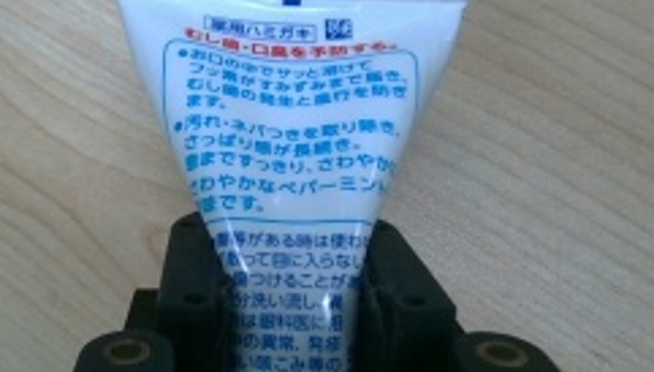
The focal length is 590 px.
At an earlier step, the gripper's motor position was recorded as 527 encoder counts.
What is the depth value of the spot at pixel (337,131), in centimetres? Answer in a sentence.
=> The distance from the camera to the spot at pixel (337,131) is 9.0 centimetres.
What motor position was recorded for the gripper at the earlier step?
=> The recorded motor position was 527 encoder counts.
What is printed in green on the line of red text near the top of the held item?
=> No text there is green; the line near the top is printed in red and concerns preventing cavities and bad breath.
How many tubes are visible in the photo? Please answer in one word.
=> One
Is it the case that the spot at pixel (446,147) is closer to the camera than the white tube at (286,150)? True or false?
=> false
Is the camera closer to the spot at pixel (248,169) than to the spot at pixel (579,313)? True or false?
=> true
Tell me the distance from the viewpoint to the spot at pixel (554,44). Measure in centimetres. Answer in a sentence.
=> The distance between the lens and the spot at pixel (554,44) is 14.3 centimetres.
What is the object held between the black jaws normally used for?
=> It is toothpaste, which is normally used for cleaning teeth.
